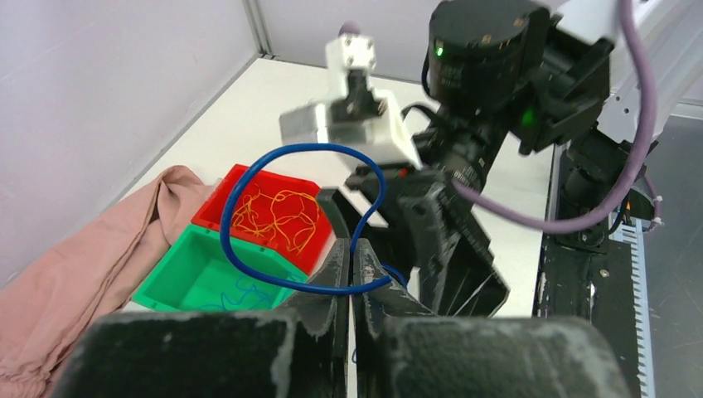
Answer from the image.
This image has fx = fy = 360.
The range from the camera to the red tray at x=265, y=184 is 56.4 cm.
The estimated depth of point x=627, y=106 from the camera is 40.9 cm.
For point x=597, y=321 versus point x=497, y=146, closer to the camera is point x=497, y=146.
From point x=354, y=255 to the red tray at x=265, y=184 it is 46.7 cm.
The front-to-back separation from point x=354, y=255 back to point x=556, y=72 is 12.6 cm.
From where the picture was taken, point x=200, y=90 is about 80.2 cm away.
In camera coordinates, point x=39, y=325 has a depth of 43.3 cm.
